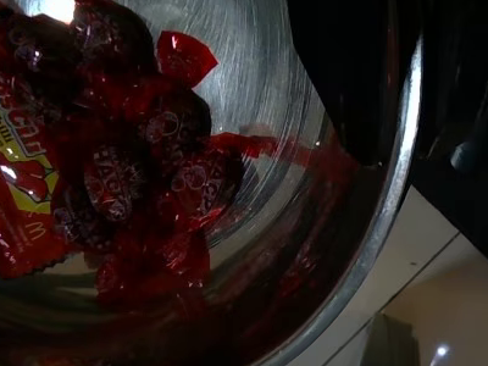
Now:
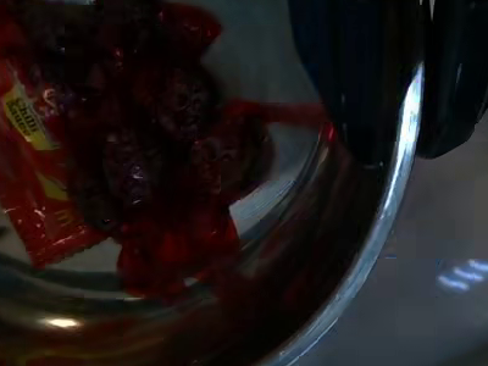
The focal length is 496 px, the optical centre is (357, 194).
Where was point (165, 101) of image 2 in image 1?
moved
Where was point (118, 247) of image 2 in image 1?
moved
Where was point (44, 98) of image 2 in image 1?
moved
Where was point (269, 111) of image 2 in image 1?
moved
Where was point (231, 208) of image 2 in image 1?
moved
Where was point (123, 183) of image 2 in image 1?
moved
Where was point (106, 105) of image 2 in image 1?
moved
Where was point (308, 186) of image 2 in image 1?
moved
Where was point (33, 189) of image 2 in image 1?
moved
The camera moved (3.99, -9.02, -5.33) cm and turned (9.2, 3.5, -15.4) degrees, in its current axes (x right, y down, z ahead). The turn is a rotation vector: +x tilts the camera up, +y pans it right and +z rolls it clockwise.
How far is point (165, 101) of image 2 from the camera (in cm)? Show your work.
In image 1: it moved, so can't triangulate
Estimated depth ~ 12.5 cm
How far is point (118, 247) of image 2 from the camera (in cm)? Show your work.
In image 1: it moved, so can't triangulate
Estimated depth ~ 14.4 cm
